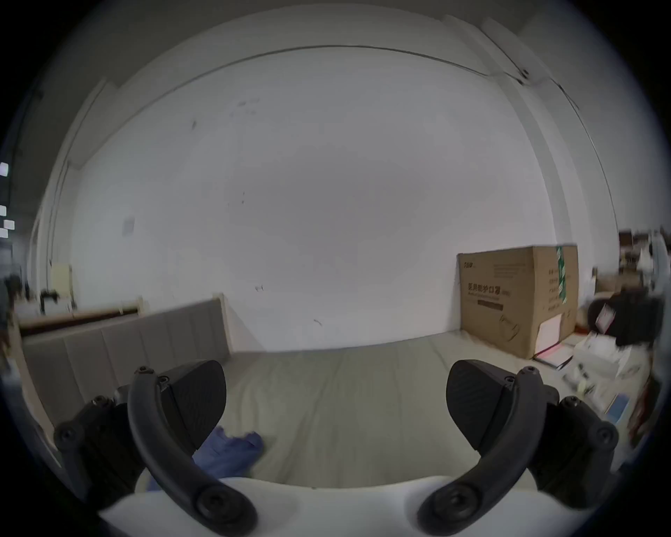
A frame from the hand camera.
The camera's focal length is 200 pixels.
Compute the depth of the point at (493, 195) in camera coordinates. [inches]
43.6 inches.
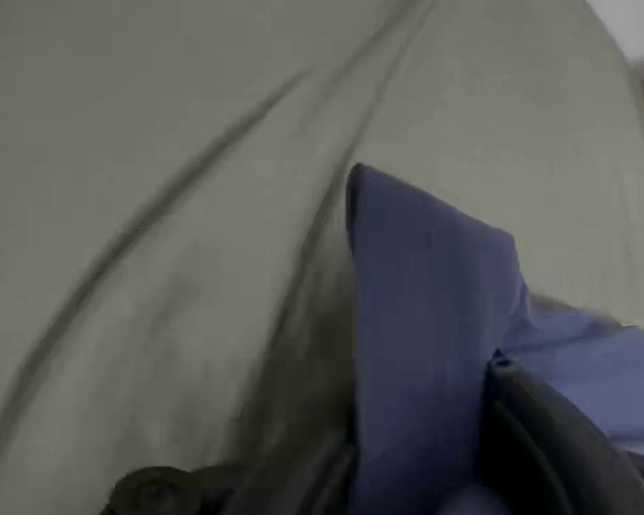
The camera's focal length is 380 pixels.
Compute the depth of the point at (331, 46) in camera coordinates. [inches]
4.8 inches.
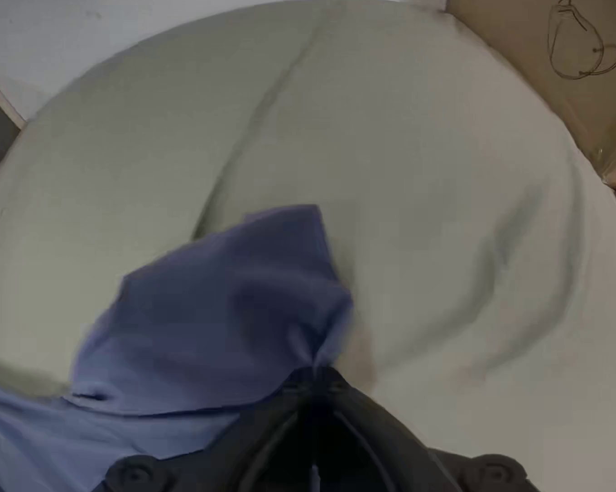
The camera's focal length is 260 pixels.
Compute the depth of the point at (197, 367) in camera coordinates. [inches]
4.3 inches.
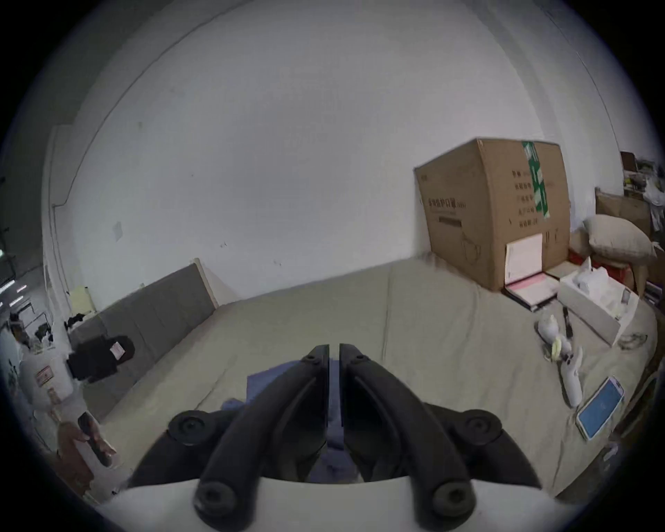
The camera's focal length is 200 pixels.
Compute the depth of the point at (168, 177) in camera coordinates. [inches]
41.0 inches.
